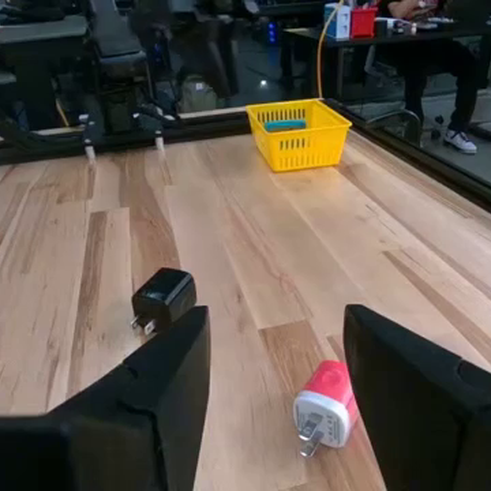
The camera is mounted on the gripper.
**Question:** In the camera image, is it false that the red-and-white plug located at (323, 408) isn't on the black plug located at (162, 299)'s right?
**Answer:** yes

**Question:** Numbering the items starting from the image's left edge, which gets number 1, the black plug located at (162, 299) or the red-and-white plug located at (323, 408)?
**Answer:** the black plug

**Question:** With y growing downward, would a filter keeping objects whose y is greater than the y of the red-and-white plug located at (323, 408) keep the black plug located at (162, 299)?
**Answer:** no

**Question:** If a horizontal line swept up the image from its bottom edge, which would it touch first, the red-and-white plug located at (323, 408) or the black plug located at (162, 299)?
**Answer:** the red-and-white plug

